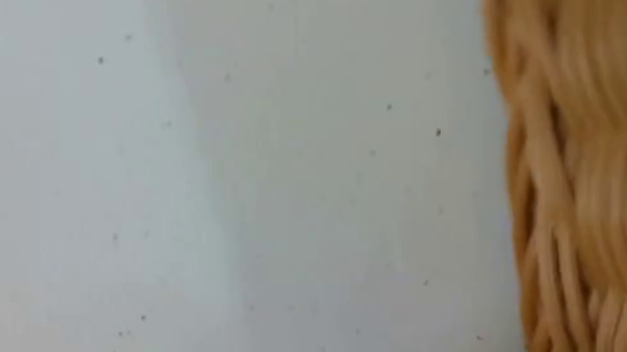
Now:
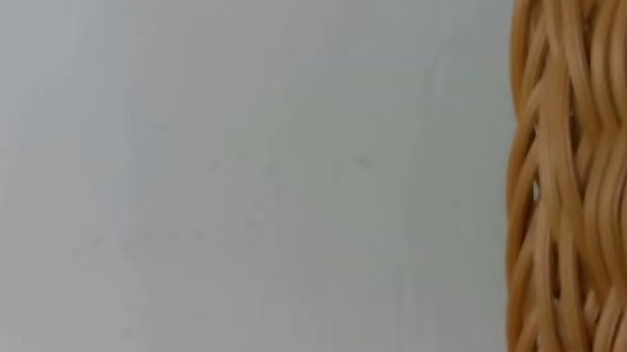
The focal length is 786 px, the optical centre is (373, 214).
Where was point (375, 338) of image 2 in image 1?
out of view
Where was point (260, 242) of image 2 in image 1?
out of view
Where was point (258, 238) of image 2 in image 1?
out of view
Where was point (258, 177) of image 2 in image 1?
out of view
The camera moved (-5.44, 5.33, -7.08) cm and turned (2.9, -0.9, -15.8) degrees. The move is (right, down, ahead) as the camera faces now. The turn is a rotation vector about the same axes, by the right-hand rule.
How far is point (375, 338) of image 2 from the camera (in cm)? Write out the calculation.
Same point in image 1: out of view, so can't triangulate
Depth ~ 19.2 cm
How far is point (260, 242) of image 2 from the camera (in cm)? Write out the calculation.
Same point in image 1: out of view, so can't triangulate
Depth ~ 17.7 cm
